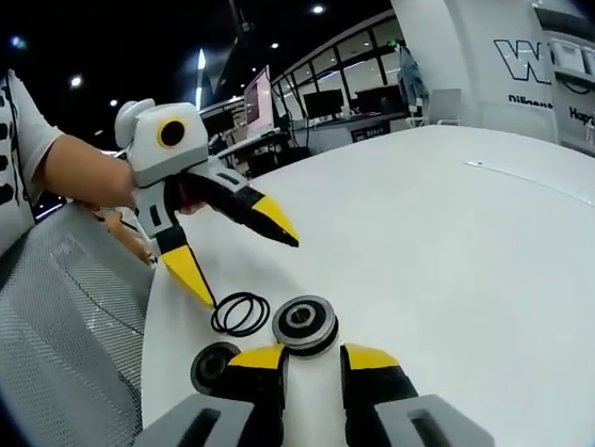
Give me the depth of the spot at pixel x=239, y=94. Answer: 3.409 m
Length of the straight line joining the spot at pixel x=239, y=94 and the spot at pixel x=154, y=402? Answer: 4.180 m
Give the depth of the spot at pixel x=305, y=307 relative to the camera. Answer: 0.144 m
